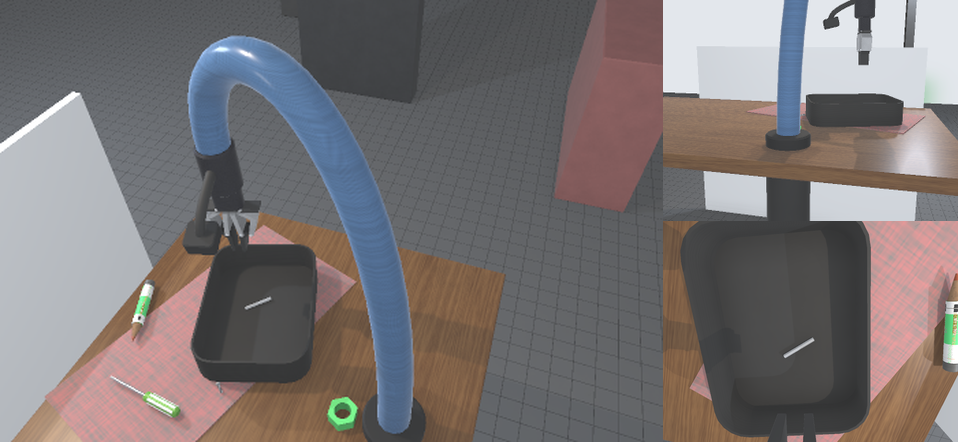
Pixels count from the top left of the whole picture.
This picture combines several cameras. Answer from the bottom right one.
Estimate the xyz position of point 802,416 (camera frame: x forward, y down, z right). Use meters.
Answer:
(0.246, 0.115, -0.012)

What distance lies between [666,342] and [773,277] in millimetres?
181

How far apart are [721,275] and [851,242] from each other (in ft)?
0.539

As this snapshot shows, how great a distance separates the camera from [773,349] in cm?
25.2

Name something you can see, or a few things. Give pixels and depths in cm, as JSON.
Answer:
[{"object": "bin", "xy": [777, 311], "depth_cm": 23.9}, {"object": "marker", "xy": [951, 330], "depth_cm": 22.6}]

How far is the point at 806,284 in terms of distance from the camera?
23.0 centimetres

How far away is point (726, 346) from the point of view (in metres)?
0.245

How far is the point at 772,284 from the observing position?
231mm

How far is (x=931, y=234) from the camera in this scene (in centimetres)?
21.6

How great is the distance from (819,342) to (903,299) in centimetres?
12.0

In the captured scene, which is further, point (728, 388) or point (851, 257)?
point (728, 388)

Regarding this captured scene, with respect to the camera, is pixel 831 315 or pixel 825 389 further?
pixel 825 389

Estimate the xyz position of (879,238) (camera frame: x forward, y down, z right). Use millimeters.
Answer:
(218, -111, 82)

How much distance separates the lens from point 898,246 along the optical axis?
22.0cm

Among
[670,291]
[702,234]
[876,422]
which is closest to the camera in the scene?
[702,234]

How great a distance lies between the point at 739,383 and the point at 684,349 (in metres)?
0.092

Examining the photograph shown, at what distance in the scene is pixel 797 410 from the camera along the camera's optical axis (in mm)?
259

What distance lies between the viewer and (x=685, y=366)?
268 mm
